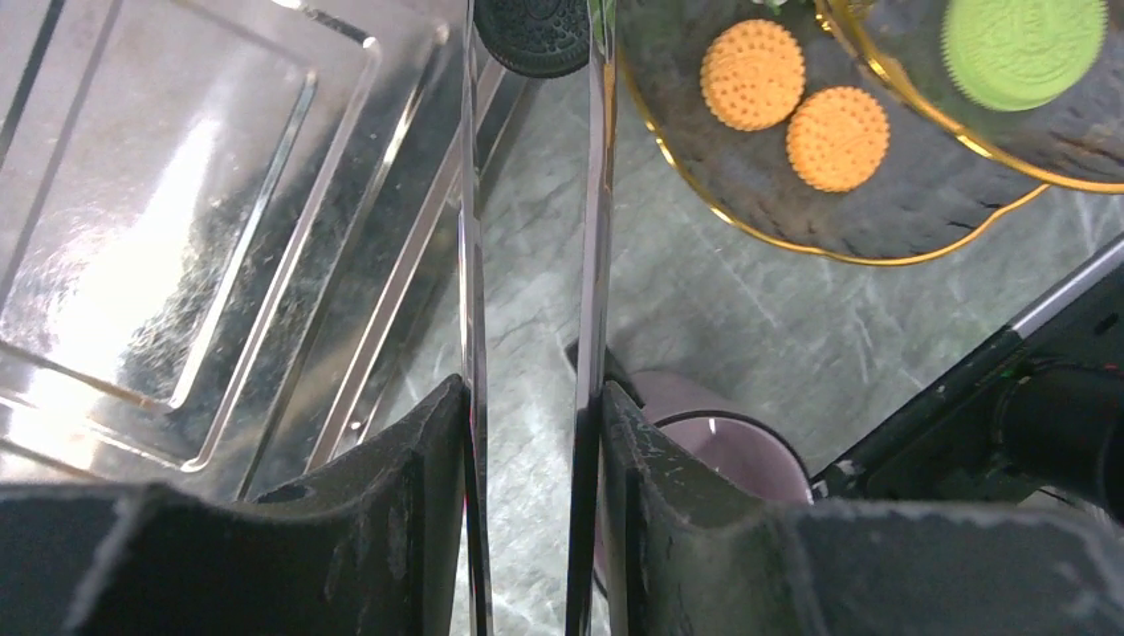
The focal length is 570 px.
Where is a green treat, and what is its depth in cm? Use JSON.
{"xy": [1019, 43], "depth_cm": 16.2}
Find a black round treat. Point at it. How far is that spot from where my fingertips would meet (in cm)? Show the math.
Where the fingertips would meet: pixel (536, 389), depth ≈ 14.9 cm
Black round treat: pixel (532, 32), depth ≈ 18.0 cm
Forward = object depth − fingertip depth = 18.0 − 14.9 = 3.1 cm
Right of the fingertips ≈ -0.3 cm
Down from the fingertips ≈ -10.9 cm
Straight-line distance = √(forward² + right² + down²) = √(3.1² + (-0.3)² + (-10.9)²) = 11.3 cm
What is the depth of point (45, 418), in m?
0.266
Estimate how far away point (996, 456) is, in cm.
30.2
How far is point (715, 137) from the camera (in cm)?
27.4
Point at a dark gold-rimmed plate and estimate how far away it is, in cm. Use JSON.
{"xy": [939, 191], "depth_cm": 28.0}
